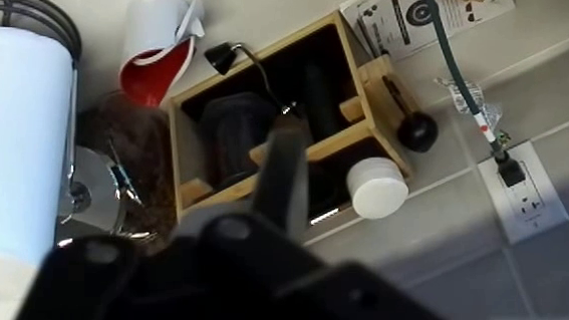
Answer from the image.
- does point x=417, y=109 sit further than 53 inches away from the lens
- no
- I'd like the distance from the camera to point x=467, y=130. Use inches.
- From the lens, point x=467, y=130 is about 35.2 inches away.
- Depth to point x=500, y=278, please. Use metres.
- Point x=500, y=278 lies at roughly 0.786 metres from the camera.
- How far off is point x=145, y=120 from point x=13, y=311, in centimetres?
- Taking depth into account, point x=13, y=311 and point x=145, y=120 are 32.3 centimetres apart.
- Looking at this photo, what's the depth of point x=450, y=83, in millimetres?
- The z-distance from the camera to point x=450, y=83 is 925 millimetres.
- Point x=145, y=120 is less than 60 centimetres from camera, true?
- no
